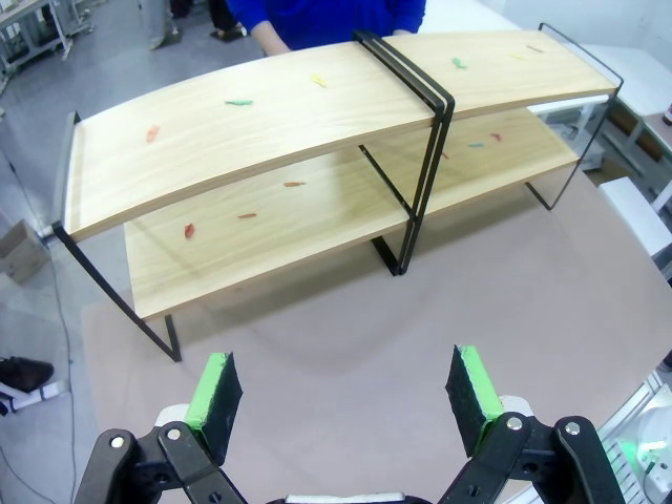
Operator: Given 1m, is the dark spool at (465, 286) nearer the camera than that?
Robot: I don't see any dark spool in this image.
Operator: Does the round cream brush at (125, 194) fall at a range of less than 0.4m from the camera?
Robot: I don't see the round cream brush anywhere in the frame.
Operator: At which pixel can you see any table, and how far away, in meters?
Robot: (348, 305), 0.64m
